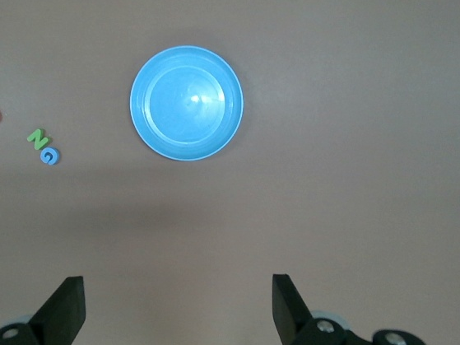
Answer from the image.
How should the TCP move vertically in its camera image, up or down, to point straight at the blue plate at (187,95)? -> As shown by the wrist cam, the gripper reaches the blue plate at (187,95) in aim by moving up.
Camera distance of the blue plate at (187,95) in m? -> From the lens, the blue plate at (187,95) is about 0.572 metres away.
